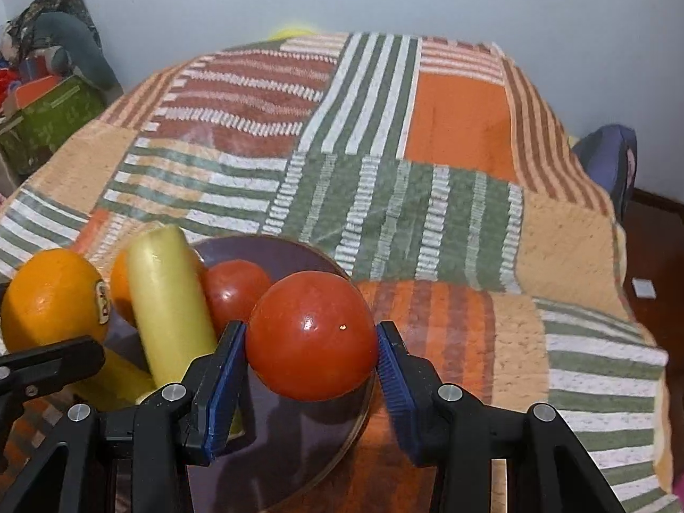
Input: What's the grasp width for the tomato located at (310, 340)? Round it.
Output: about 4 centimeters
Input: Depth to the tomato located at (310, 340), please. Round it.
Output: about 10 centimeters
